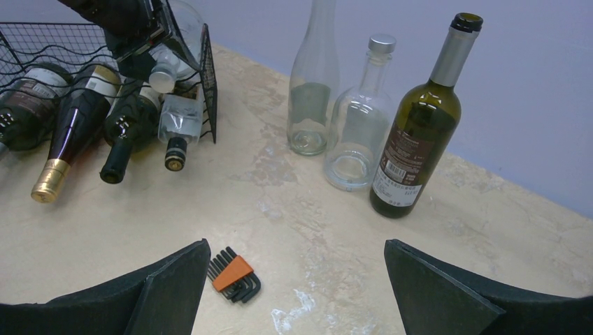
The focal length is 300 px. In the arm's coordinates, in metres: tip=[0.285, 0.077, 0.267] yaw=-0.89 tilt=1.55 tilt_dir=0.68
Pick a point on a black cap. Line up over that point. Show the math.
Black cap: pixel (466, 22)
Spot straight below the gripper: below the picture
Error right in the picture ≈ 0.162 m
Error up in the picture ≈ 0.228 m
Picture right, in the arm's axes = (cos(yaw), sin(yaw)) = (cos(-0.89), sin(-0.89)) = (0.629, -0.777)
Picture up, in the arm's axes = (-sin(yaw), cos(yaw)) = (0.777, 0.629)
Move = error right × picture right + error up × picture up = 0.162 × (0.629, -0.777) + 0.228 × (0.777, 0.629) = (0.279, 0.018) m
New position = tip + move = (0.285, 0.077) + (0.279, 0.018) = (0.564, 0.095) m
Distance to move = √(0.279² + 0.018²) = 0.280 m
Lined up already (within 0.02 m)? 0.280 ≥ 0.02, so no
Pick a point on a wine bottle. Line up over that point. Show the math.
Wine bottle: pixel (429, 111)
Spot straight below the gripper: below the picture
Error right in the picture ≈ 0.155 m
Error up in the picture ≈ 0.215 m
Picture right, in the arm's axes = (cos(yaw), sin(yaw)) = (cos(-0.89), sin(-0.89)) = (0.629, -0.777)
Picture up, in the arm's axes = (-sin(yaw), cos(yaw)) = (0.777, 0.629)
Move = error right × picture right + error up × picture up = 0.155 × (0.629, -0.777) + 0.215 × (0.777, 0.629) = (0.265, 0.015) m
New position = tip + move = (0.285, 0.077) + (0.265, 0.015) = (0.550, 0.092) m
Distance to move = √(0.265² + 0.015²) = 0.265 m
Lined up already (within 0.02 m)? 0.265 ≥ 0.02, so no
